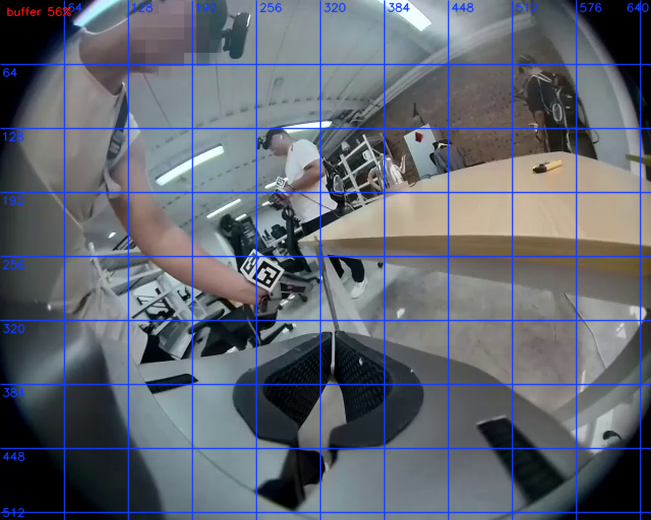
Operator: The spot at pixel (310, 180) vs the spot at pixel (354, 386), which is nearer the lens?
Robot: the spot at pixel (354, 386)
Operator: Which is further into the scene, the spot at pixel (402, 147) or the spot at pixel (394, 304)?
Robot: the spot at pixel (402, 147)
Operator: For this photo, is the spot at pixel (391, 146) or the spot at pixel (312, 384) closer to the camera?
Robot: the spot at pixel (312, 384)
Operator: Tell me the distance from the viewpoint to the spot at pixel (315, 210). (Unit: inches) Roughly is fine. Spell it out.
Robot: forty-six inches
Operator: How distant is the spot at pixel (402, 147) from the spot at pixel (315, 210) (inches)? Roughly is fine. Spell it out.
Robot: one hundred twenty inches
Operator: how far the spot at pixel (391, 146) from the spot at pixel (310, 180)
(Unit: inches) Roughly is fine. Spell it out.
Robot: one hundred twenty-three inches
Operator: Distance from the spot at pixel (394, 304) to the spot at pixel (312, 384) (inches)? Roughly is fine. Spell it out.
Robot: forty-six inches
